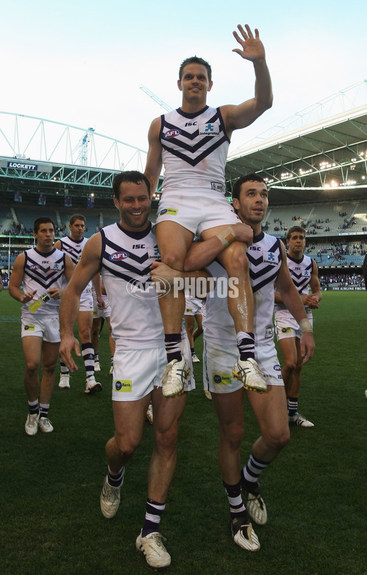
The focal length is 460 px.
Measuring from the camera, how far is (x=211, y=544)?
324 centimetres

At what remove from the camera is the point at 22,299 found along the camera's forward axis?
5.80 meters

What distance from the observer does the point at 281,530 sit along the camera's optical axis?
3412 mm

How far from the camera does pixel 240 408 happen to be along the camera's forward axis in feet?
11.8

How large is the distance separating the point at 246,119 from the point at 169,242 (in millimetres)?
1223

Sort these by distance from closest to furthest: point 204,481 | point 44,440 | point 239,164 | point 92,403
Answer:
point 204,481
point 44,440
point 92,403
point 239,164

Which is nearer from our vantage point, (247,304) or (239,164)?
(247,304)

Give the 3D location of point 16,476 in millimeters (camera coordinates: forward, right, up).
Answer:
(4285, -1573, -1774)

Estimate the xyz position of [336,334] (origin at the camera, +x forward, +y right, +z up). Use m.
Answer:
(14.52, 4.86, -1.49)

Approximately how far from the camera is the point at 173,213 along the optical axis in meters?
3.57

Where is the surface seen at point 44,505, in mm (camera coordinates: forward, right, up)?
(3738, -1136, -1788)

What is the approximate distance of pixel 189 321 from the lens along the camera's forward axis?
30.3 feet

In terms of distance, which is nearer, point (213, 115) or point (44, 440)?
point (213, 115)

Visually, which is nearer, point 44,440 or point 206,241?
point 206,241

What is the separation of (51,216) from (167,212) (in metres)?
61.5

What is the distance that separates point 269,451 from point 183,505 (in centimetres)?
91

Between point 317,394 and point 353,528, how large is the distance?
13.7 ft

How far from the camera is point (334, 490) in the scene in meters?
4.02

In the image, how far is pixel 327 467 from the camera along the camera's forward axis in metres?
4.52

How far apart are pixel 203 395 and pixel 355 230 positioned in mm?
53909

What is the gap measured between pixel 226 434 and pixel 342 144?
43721 mm

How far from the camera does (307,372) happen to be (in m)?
9.09

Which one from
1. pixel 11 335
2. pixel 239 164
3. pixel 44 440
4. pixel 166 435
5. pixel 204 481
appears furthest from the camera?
pixel 239 164
